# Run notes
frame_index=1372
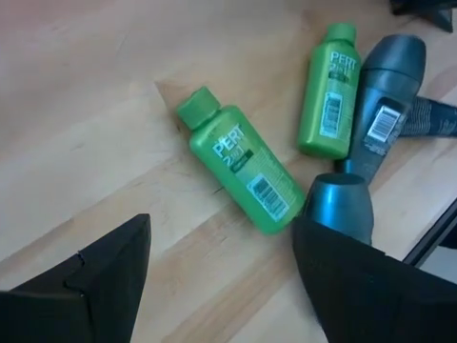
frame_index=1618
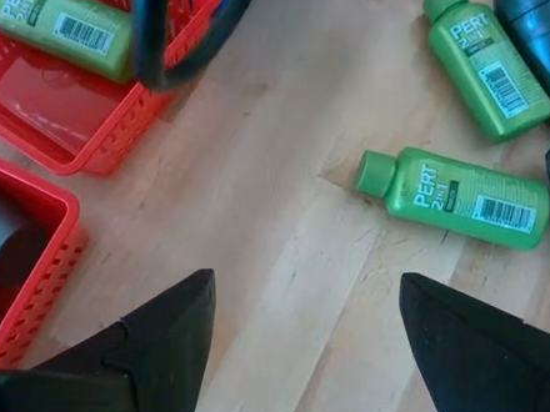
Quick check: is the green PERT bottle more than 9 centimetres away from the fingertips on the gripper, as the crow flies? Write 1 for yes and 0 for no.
1
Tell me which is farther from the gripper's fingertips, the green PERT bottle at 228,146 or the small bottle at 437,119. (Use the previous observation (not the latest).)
The small bottle.
